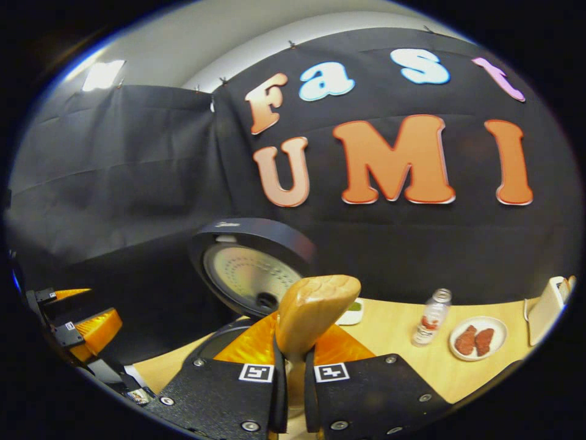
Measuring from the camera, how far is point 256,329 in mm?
104

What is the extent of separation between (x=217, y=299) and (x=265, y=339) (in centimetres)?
122.5

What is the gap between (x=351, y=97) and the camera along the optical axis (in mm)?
520

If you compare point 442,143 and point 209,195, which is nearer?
point 442,143

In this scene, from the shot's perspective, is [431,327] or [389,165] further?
[389,165]

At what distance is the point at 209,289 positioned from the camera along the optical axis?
3.573 feet

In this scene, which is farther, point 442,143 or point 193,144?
point 193,144

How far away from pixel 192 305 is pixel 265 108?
1249 mm

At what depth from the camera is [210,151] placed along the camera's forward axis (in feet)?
3.030

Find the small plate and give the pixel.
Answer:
[476, 338]

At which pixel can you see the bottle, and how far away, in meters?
(431, 318), 0.295 meters

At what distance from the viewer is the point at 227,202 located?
3.077 ft

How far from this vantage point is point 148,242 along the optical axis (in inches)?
31.27

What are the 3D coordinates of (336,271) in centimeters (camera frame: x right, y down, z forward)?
(16.8, 22.7, 72.3)

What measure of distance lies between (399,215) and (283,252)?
0.486m

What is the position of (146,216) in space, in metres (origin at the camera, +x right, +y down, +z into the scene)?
(-0.753, -0.028, 0.794)

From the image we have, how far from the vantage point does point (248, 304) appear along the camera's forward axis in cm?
32.2

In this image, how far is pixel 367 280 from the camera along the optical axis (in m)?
0.649

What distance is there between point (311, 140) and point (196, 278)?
105.8 centimetres
